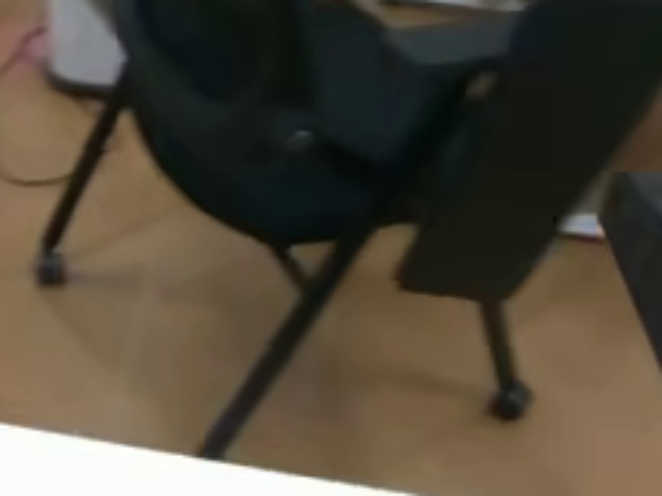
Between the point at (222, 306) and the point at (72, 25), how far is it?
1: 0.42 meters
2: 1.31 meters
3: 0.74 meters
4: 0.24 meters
3
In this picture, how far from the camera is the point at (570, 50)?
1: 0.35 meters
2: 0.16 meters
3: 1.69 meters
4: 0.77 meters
4
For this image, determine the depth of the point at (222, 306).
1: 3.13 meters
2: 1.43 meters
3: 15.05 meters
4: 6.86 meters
2
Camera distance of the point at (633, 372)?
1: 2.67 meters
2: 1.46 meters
2
